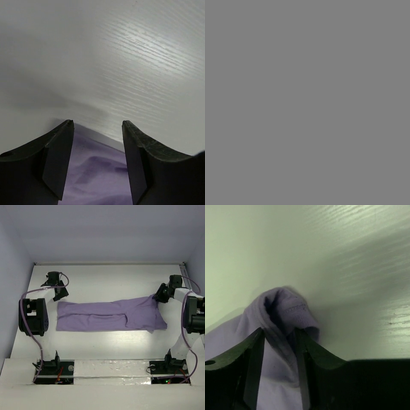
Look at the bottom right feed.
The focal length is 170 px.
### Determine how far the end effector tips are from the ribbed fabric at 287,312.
Approx. 2.0 centimeters.

